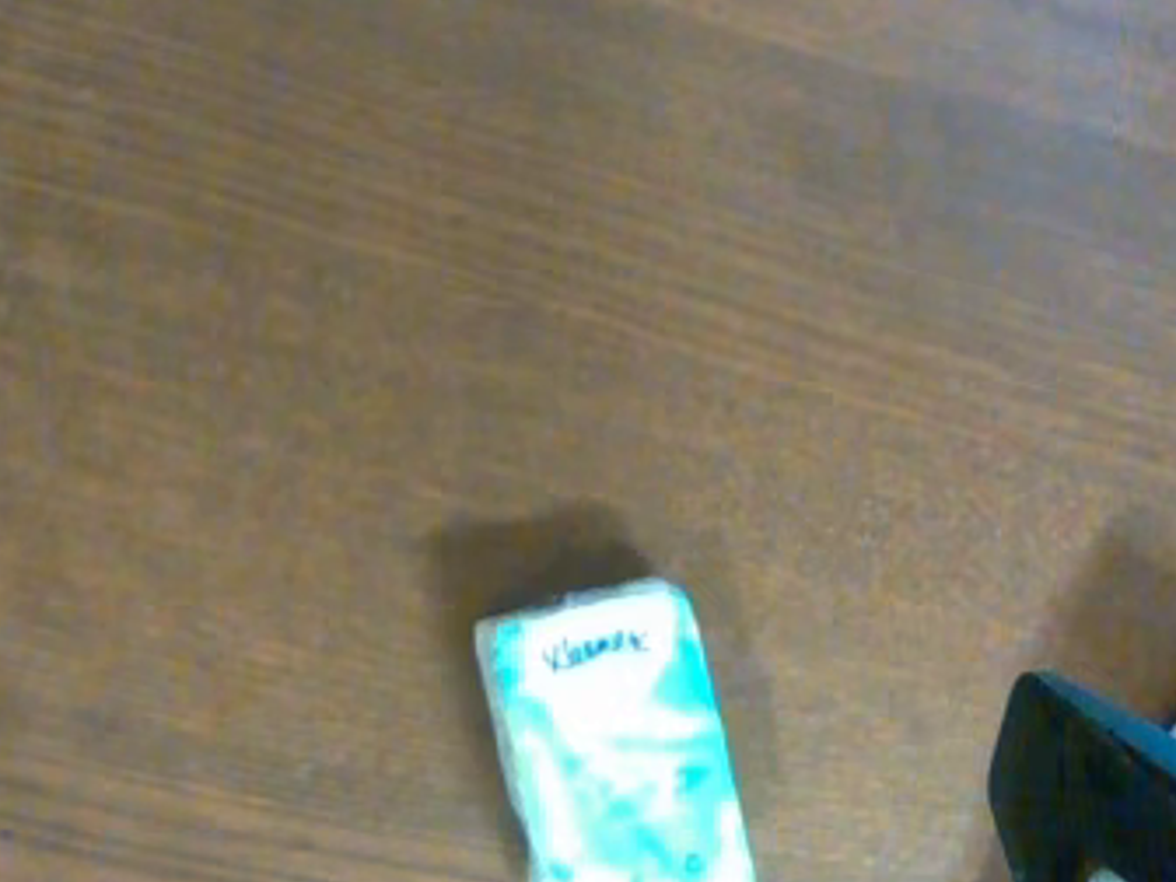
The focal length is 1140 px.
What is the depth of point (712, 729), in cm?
28.0
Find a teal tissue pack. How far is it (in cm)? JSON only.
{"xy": [593, 659], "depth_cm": 28.0}
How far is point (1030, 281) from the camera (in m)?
0.346
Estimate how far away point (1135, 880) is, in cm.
7.4
